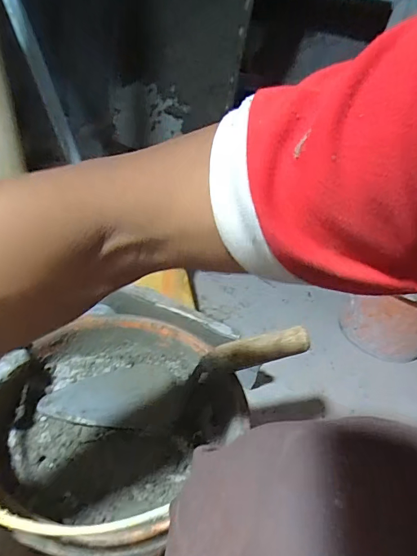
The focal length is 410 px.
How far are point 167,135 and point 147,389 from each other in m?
1.530

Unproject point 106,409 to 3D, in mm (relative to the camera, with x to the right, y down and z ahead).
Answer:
(-113, 146, 457)

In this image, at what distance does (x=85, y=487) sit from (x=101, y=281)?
279mm

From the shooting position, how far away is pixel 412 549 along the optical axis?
0.178m

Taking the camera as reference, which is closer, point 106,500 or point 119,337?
point 106,500

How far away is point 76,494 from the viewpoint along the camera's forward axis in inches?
15.45

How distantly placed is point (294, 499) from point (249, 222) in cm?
10.9

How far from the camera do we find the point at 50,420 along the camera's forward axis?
435mm

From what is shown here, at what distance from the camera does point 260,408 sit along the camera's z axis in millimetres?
710

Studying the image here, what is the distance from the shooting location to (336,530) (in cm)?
15.1

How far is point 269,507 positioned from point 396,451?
95 mm

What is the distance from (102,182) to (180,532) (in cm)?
16.4

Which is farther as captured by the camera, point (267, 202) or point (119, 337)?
point (119, 337)

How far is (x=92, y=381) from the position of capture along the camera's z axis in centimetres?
49.1

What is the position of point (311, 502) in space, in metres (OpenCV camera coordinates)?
(0.039, 0.085, 0.157)

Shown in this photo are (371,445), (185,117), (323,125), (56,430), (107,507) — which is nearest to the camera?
(323,125)

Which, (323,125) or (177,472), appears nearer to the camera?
(323,125)

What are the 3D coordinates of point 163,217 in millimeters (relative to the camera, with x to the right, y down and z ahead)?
(-21, -28, 191)

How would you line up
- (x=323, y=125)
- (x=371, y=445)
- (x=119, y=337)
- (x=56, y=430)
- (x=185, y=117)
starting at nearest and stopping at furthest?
(x=323, y=125), (x=371, y=445), (x=56, y=430), (x=119, y=337), (x=185, y=117)

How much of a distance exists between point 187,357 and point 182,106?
136.5 centimetres

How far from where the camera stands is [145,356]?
538mm

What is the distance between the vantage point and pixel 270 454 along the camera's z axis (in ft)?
0.606

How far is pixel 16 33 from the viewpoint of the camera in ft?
2.659
